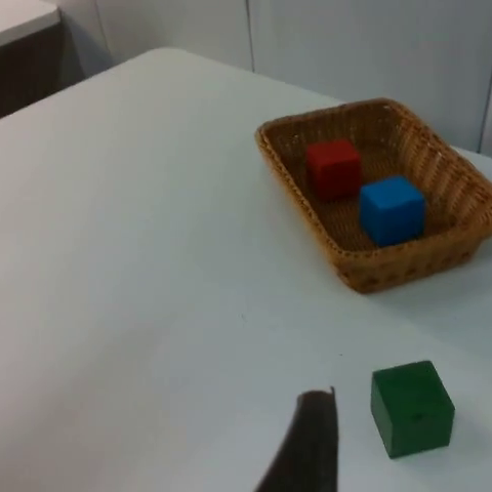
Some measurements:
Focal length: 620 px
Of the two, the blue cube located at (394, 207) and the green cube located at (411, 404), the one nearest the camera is the green cube.
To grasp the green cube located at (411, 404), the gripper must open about 63 millimetres.
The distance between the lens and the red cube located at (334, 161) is 695 millimetres.
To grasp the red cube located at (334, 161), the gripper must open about 61 millimetres.
